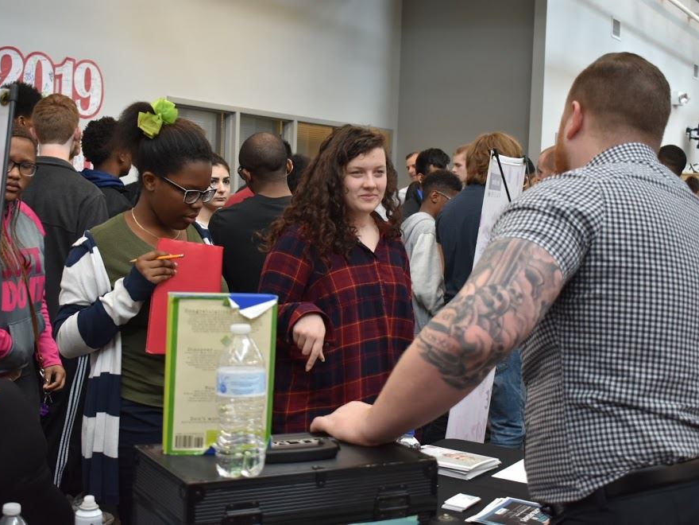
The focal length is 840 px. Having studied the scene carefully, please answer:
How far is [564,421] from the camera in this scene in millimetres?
1238

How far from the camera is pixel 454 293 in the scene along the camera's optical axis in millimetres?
3971

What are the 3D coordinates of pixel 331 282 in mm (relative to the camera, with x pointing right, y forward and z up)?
(-49, 2271, -55)

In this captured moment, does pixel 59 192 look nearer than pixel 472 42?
Yes

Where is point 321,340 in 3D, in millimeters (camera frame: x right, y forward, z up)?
(-70, 2065, -193)

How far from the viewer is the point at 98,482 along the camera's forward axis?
6.78ft

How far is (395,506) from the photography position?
1.35m

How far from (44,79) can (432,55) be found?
5.15 m

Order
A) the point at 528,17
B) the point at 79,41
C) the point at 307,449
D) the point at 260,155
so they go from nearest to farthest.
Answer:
1. the point at 307,449
2. the point at 260,155
3. the point at 79,41
4. the point at 528,17

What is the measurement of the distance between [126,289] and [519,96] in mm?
7832

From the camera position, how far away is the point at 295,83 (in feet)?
26.5

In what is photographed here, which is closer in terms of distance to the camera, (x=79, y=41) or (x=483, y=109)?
(x=79, y=41)

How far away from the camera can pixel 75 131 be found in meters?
3.62

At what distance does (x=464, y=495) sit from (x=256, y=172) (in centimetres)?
188

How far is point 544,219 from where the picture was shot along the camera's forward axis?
1.19 metres

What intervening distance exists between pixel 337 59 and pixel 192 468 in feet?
25.4

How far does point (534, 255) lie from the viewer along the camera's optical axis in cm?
116

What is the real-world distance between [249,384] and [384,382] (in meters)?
1.05

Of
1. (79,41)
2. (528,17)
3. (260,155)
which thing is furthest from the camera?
(528,17)

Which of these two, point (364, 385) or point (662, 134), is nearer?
point (662, 134)

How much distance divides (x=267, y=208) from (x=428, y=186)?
5.29 feet

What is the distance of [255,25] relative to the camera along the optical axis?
749 cm

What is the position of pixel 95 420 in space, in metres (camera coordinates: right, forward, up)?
(-0.63, 2.06, -0.39)
